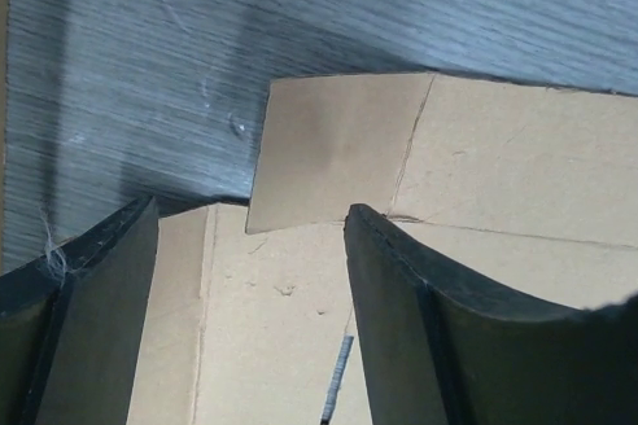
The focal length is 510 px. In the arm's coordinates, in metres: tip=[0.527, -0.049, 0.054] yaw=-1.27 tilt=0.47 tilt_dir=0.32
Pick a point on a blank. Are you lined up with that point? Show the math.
Blank: pixel (266, 351)
Going straight down, the gripper lands at: (248, 151)
Gap right in the image ≈ 0.010 m
Gap up in the image ≈ -0.100 m
Image right, in the arm's axes = (cos(yaw), sin(yaw)) = (cos(-1.27), sin(-1.27)) = (0.296, -0.955)
Image up, in the arm's axes = (-sin(yaw), cos(yaw)) = (0.955, 0.296)
Move = gap right × image right + gap up × image up = 0.010 × (0.296, -0.955) + (-0.100) × (0.955, 0.296) = (-0.093, -0.039) m
New position = tip + move = (0.527, -0.049) + (-0.093, -0.039) = (0.434, -0.088) m
Distance to move = √((-0.093)² + (-0.039)²) = 0.101 m
Lined up (within 0.02 m)? 0.101 ≥ 0.02, so no
